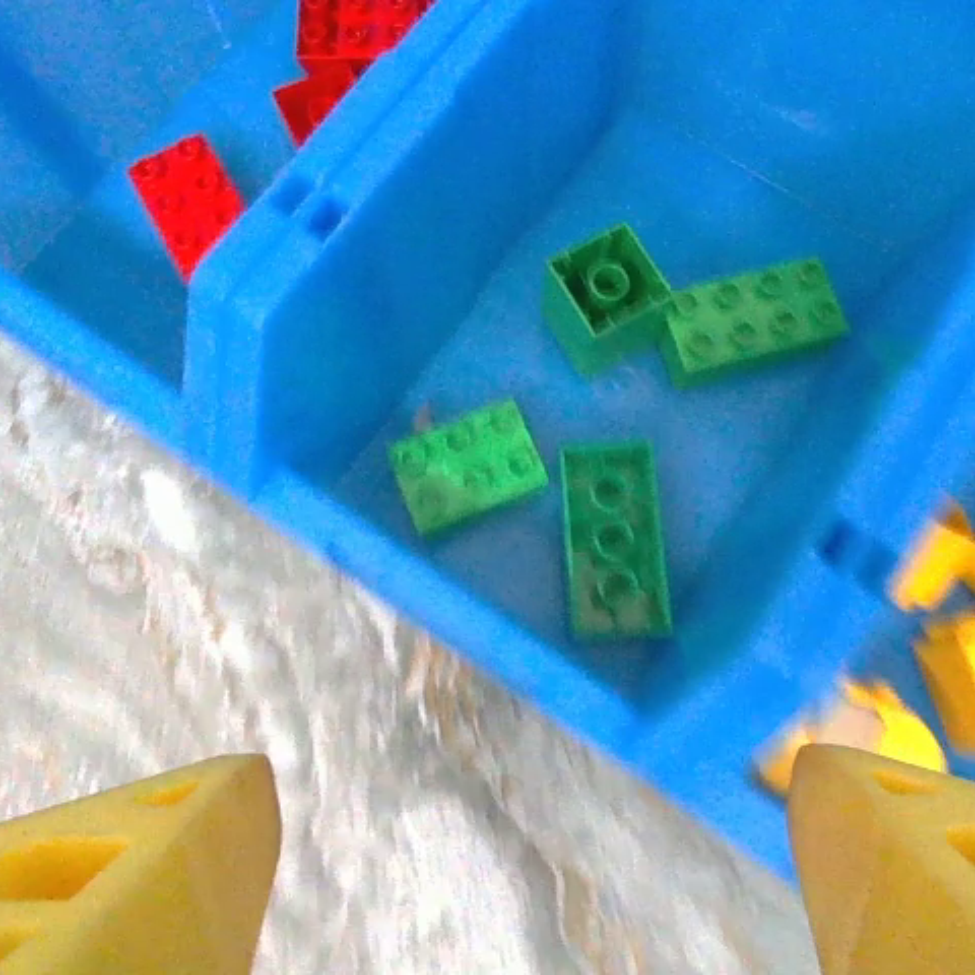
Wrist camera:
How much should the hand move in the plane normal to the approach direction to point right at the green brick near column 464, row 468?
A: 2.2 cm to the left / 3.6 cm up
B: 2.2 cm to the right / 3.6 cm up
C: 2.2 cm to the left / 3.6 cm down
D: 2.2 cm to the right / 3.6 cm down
C: 2.2 cm to the left / 3.6 cm down
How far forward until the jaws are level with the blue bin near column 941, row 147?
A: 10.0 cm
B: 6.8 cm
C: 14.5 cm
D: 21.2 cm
D: 21.2 cm
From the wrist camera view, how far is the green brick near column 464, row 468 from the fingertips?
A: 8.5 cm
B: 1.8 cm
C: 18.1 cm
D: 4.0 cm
C: 18.1 cm
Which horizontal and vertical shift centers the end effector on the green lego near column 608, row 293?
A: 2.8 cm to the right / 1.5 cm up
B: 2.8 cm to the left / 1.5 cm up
A: 2.8 cm to the right / 1.5 cm up
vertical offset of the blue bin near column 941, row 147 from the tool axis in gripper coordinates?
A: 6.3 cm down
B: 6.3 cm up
B: 6.3 cm up
